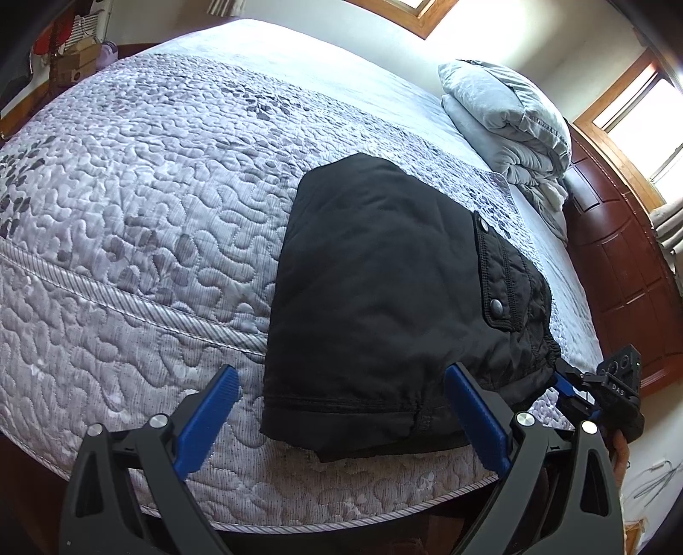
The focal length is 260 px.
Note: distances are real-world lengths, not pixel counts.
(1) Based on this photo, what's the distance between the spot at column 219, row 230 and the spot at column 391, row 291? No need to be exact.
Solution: approx 159 millimetres
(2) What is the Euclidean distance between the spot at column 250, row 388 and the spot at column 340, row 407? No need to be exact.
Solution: Estimated: 83 millimetres.
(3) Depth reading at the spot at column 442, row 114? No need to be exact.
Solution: Depth: 951 millimetres.
